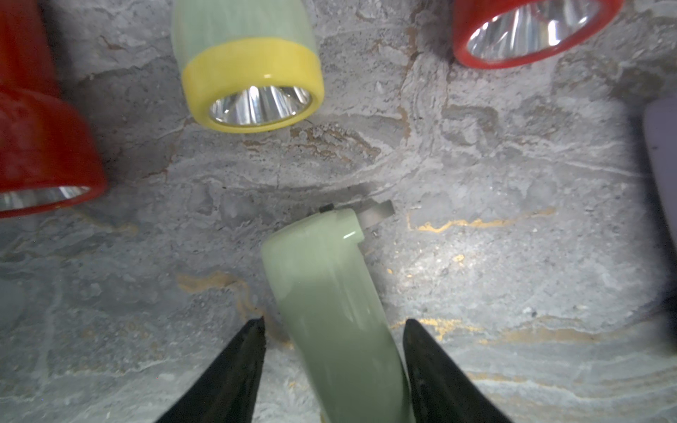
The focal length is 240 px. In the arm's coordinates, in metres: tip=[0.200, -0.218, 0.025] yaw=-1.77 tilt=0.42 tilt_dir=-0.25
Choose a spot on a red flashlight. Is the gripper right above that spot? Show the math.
Red flashlight: at (506, 32)
Where the gripper would land: (332, 309)
Gap right in the picture ≈ 0.060 m
Gap up in the picture ≈ 0.106 m
Picture right, in the arm's axes = (cos(yaw), sin(yaw)) = (cos(-1.77), sin(-1.77)) = (-0.198, -0.980)
Picture up, in the arm's axes = (-sin(yaw), cos(yaw)) = (0.980, -0.198)
Move = gap right · picture right + gap up · picture up = 0.060 · (-0.198, -0.980) + 0.106 · (0.980, -0.198) = (0.092, -0.080) m
Target = tip + move = (0.200, -0.218) + (0.092, -0.080) = (0.292, -0.298) m
Length of the move = √(0.092² + (-0.080)²) = 0.122 m
Lined up (within 0.02 m)? 0.122 ≥ 0.02, so no
